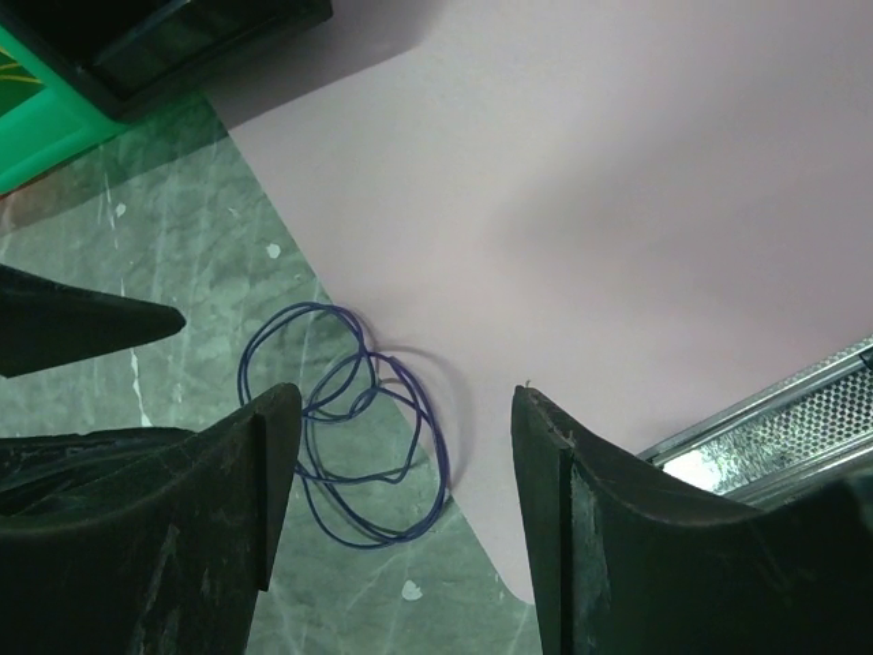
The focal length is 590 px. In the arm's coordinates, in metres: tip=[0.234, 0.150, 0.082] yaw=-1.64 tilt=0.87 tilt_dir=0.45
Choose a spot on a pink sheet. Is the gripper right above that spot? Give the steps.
Pink sheet: at (624, 198)
Going straight down, the gripper lands at: (516, 352)
Gap right in the image ≈ 0.035 m
Gap up in the image ≈ 0.053 m
Image right, in the arm's axes = (cos(yaw), sin(yaw)) = (cos(-1.64), sin(-1.64)) = (-0.069, -0.998)
Image up, in the arm's axes = (-sin(yaw), cos(yaw)) = (0.998, -0.069)
Move = gap right × image right + gap up × image up = 0.035 × (-0.069, -0.998) + 0.053 × (0.998, -0.069) = (0.050, -0.039) m
Goal = tip + move = (0.234, 0.150) + (0.050, -0.039) = (0.284, 0.111) m
Length of the move = √(0.050² + (-0.039)²) = 0.063 m
Lined up (within 0.02 m)? 0.063 ≥ 0.02, so no
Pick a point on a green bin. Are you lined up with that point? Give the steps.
Green bin: at (6, 128)
Going straight down, the gripper lands at: (516, 352)
Gap right in the image ≈ -0.236 m
Gap up in the image ≈ 0.093 m
Image right, in the arm's axes = (cos(yaw), sin(yaw)) = (cos(-1.64), sin(-1.64)) = (-0.069, -0.998)
Image up, in the arm's axes = (-sin(yaw), cos(yaw)) = (0.998, -0.069)
Move = gap right × image right + gap up × image up = -0.236 × (-0.069, -0.998) + 0.093 × (0.998, -0.069) = (0.109, 0.229) m
Goal = tip + move = (0.234, 0.150) + (0.109, 0.229) = (0.343, 0.379) m
Length of the move = √(0.109² + 0.229²) = 0.254 m
Lined up (within 0.02 m)? 0.254 ≥ 0.02, so no
